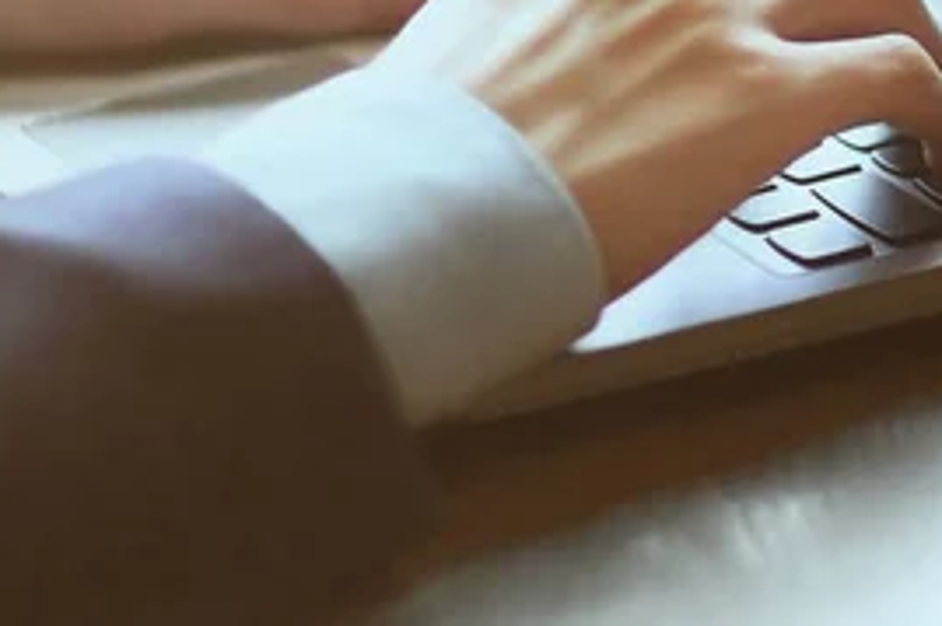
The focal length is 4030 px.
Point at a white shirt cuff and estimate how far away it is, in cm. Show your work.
Pixel: (428, 229)
Edge pixels: (281, 103), (562, 351)
Size in pixels = √((562 − 281)² + (351 − 103)²) = 375 px
Physical size ≈ 7.0 cm
Distance = focal length × physical size ÷ size in pixels = 4030 × 7.0 ÷ 375 = 75.2 cm
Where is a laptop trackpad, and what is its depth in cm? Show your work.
Pixel: (180, 110)
Edge pixels: (40, 145), (348, 61)
Size in pixels = √((348 − 40)² + (145 − 61)²) = 319 px
Physical size ≈ 7.0 cm
Distance = focal length × physical size ÷ size in pixels = 4030 × 7.0 ÷ 319 = 88.4 cm
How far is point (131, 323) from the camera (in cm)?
72.5
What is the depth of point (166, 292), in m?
0.729
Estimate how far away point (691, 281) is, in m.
0.793
